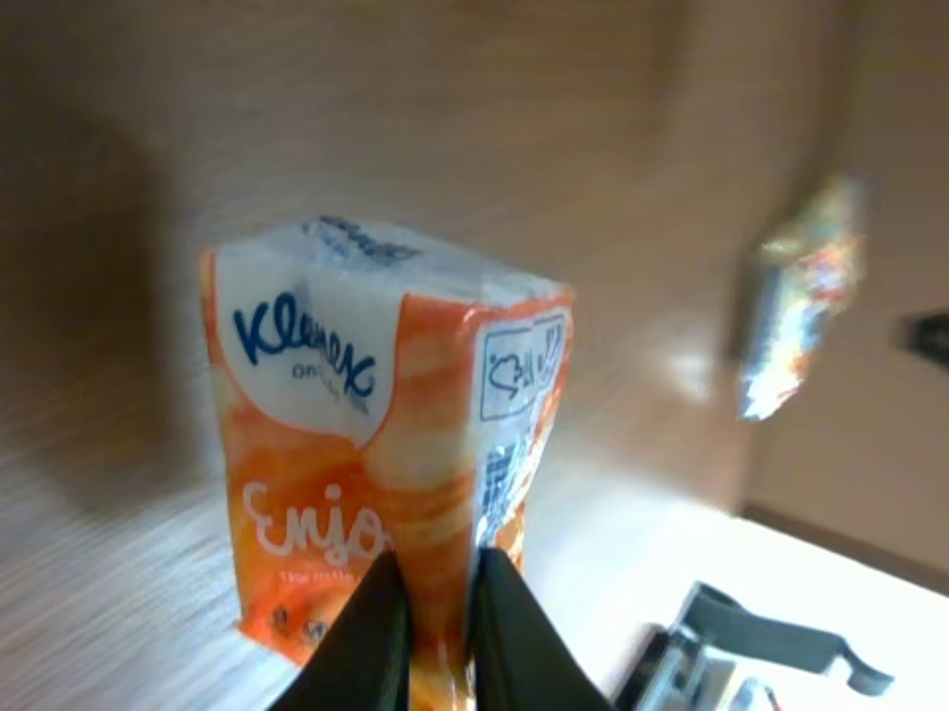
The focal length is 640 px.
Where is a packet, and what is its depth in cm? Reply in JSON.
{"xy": [811, 253], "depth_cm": 49.0}
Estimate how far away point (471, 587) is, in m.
0.082
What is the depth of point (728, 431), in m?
0.594
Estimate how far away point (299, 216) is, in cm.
13.5
